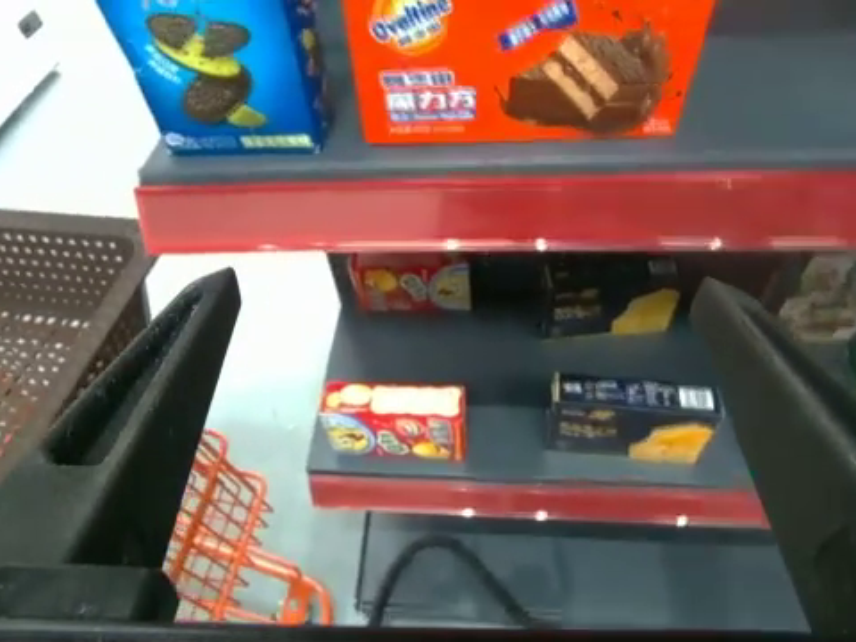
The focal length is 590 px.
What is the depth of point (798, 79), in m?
0.351
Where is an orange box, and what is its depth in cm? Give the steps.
Location: (480, 70)
Edge pixels: (355, 72), (692, 72)
Apparent span = 692 - 355 = 337 px
True span ~ 17.0 cm
Depth = focal length * true span / apparent span = 590 * 17.0 / 337 = 29.8 cm
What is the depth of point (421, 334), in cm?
84.2
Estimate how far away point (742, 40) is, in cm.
38.7
